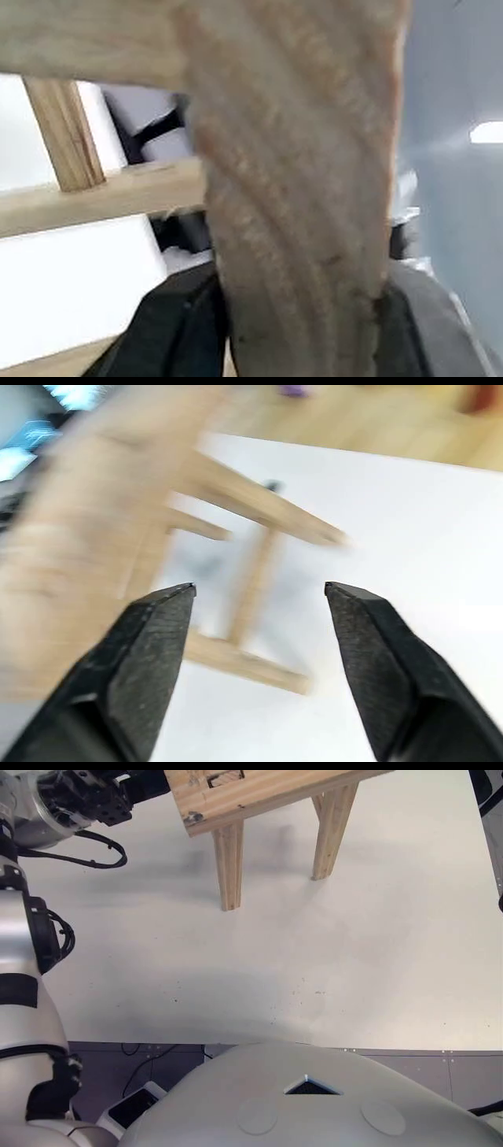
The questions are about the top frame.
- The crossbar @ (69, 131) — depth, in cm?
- Approximately 24.3cm.
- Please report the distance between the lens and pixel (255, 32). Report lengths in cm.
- It's about 6.8cm away.
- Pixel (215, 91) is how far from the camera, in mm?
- Somewhere near 70mm.
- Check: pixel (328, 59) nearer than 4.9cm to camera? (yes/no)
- No
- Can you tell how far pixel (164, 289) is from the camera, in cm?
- 7.8cm or so.
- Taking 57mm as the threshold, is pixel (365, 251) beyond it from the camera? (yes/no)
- Yes
